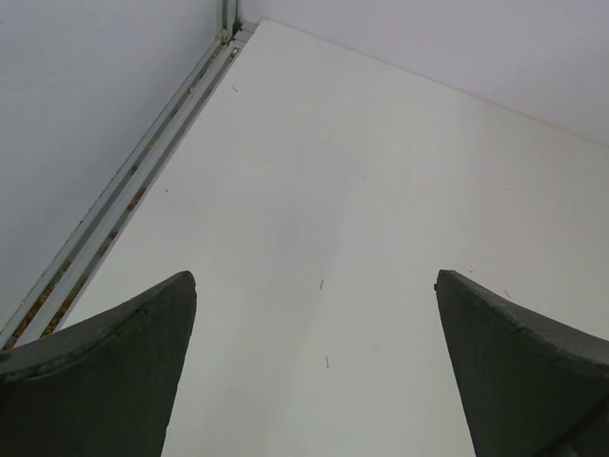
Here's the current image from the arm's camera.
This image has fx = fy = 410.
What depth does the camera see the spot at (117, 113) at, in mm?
490 mm, roughly.
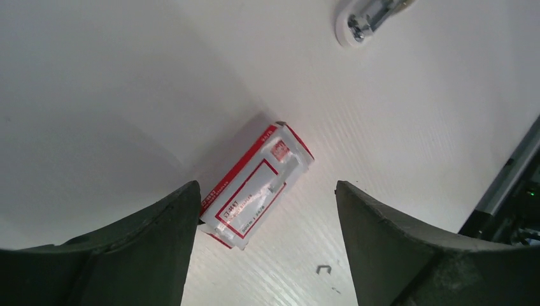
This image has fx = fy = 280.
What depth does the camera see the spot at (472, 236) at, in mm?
348 mm, roughly.
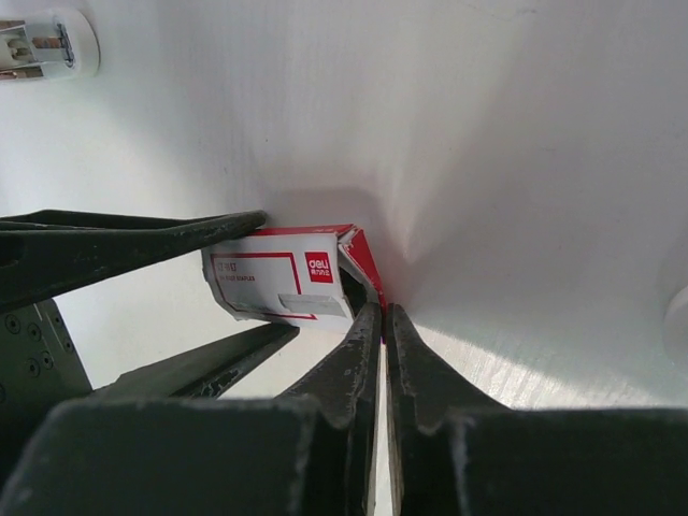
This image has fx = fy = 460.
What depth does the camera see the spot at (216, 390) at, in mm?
152 mm, roughly.
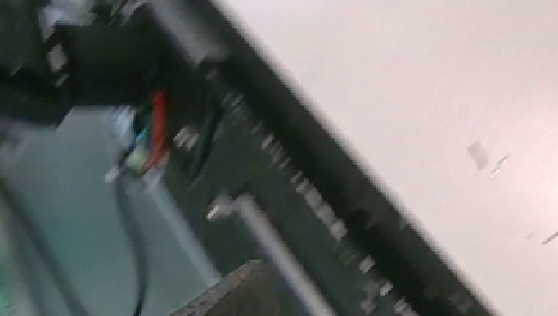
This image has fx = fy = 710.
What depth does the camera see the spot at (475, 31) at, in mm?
309 mm, roughly.
